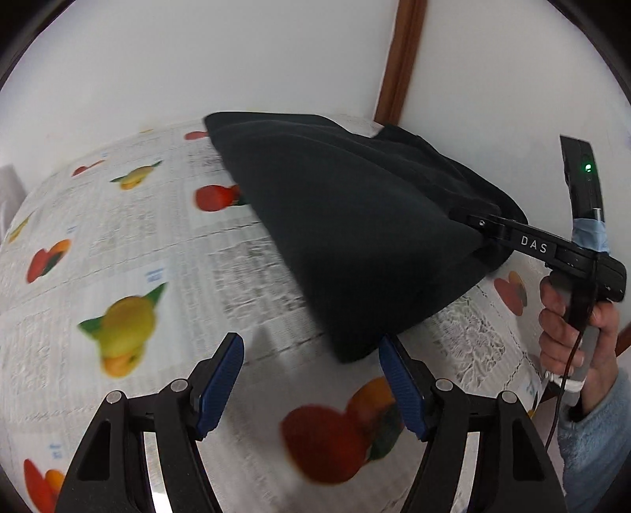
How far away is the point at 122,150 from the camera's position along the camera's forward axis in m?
0.294

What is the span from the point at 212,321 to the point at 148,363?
0.053 m

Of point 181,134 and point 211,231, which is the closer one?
point 211,231

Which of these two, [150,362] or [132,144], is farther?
[132,144]

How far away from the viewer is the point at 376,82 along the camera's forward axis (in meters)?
0.506

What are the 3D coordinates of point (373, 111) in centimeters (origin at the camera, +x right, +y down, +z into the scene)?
(17.4, -47.6, 58.3)

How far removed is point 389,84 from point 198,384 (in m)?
0.743

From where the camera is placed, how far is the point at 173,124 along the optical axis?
36.9 cm

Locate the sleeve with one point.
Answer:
[596, 442]

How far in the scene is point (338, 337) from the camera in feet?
0.464

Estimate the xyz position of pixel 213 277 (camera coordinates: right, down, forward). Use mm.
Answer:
(-73, 2, 168)

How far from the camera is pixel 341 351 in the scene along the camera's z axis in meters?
0.141

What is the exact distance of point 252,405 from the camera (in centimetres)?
11.8

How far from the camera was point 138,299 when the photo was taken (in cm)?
14.4

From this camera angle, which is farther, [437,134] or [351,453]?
[437,134]

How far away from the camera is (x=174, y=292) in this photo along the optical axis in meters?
0.154

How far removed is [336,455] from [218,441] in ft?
0.209

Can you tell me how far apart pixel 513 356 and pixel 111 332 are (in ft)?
1.064
